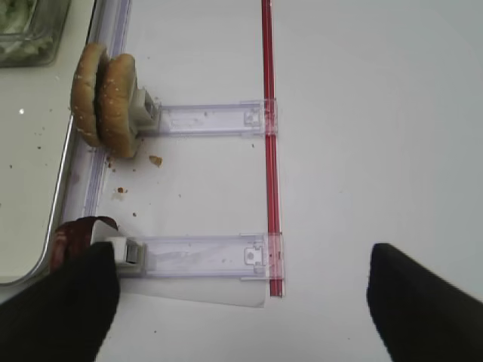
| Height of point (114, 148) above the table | 1.5 inches |
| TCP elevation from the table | 7.5 inches |
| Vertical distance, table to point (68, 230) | 2.1 inches |
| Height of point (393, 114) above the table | 0.0 inches |
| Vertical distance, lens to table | 12.3 inches |
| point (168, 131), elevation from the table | 0.0 inches |
